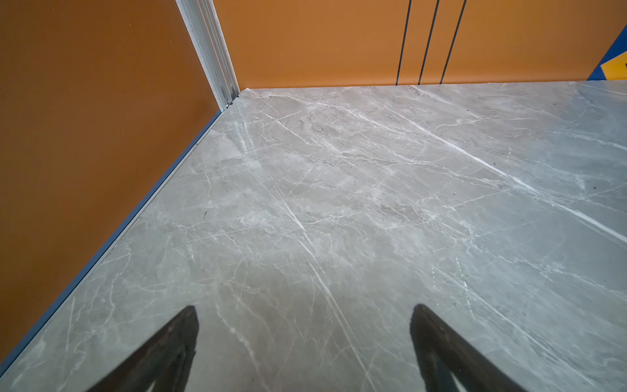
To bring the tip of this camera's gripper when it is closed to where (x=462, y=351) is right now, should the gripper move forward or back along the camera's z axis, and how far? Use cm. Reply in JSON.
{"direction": "back", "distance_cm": 2.7}

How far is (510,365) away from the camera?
0.420ft

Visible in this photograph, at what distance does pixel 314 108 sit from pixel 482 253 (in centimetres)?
27.7

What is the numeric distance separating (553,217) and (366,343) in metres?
0.186

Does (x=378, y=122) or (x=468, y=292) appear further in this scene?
(x=378, y=122)

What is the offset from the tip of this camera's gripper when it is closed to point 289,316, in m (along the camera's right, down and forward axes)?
(-0.012, 0.033, 0.066)

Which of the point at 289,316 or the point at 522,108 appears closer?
the point at 289,316

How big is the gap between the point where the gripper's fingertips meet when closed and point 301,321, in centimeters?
7.1

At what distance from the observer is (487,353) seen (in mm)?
133

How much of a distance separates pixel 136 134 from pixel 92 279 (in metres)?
0.196

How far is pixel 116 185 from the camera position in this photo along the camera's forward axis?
291 millimetres

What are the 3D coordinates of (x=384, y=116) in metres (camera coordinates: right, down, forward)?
(0.110, -0.102, 0.313)

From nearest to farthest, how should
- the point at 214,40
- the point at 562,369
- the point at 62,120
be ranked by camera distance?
the point at 562,369 → the point at 62,120 → the point at 214,40

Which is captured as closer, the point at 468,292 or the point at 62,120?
the point at 468,292

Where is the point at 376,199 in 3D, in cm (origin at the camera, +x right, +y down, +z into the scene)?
(6.9, 0.6, 21.9)

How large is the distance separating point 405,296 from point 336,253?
5.8cm

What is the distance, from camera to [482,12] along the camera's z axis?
315 mm

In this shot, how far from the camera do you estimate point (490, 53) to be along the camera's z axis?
0.345m

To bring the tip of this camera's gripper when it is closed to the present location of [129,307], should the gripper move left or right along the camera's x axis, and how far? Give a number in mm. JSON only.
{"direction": "left", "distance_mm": 144}

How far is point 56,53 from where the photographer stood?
22.6 centimetres

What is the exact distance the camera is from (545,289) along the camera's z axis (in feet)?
0.493

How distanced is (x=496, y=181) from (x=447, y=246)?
0.095m

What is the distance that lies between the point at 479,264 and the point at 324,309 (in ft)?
0.401

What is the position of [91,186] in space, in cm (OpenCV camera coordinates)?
(-25.9, -0.7, 26.4)

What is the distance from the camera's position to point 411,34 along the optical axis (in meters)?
0.350

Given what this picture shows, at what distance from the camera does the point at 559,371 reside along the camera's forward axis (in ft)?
0.407

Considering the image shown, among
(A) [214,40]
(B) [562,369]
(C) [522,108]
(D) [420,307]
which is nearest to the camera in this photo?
(D) [420,307]
